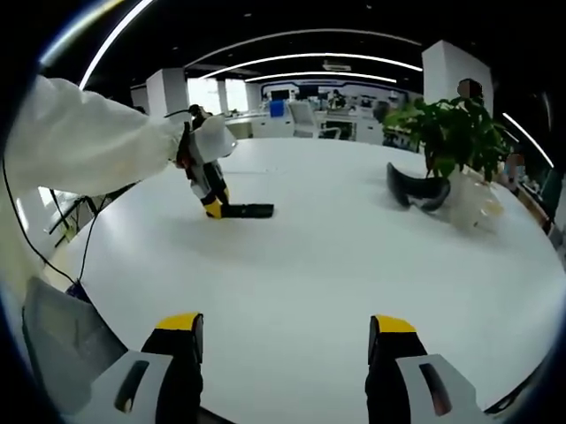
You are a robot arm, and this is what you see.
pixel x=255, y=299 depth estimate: 23 centimetres
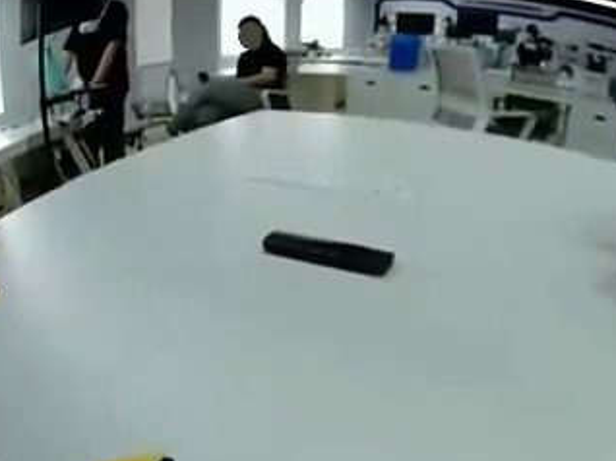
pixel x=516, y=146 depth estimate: 90 centimetres
